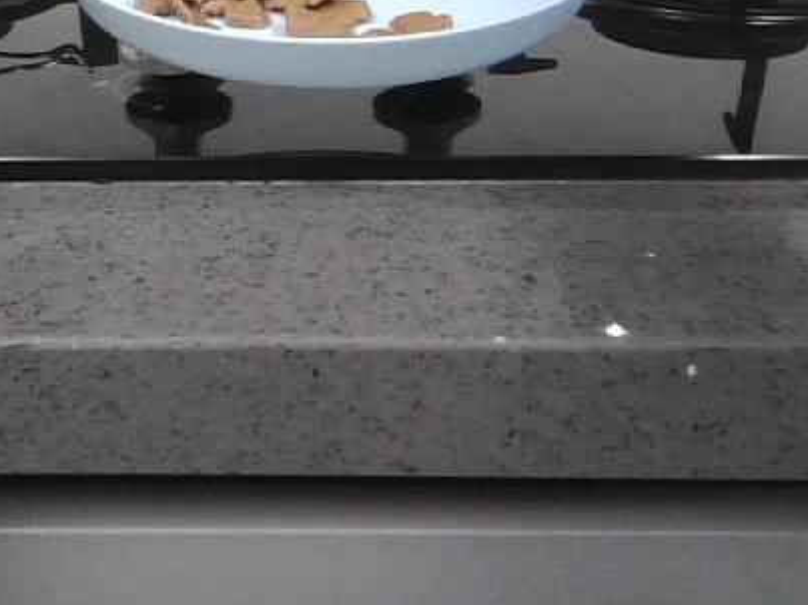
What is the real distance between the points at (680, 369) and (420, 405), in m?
0.062
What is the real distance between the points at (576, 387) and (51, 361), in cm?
12.5
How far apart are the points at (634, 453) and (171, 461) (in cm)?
11.4
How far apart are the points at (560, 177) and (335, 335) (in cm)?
11.3
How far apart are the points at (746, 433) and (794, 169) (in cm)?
10.5
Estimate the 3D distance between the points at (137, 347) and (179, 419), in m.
0.022
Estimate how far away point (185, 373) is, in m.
0.236
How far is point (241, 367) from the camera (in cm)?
23.4
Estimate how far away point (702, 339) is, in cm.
23.1
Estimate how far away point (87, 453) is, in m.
0.245
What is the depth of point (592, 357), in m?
0.232
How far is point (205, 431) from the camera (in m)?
0.242
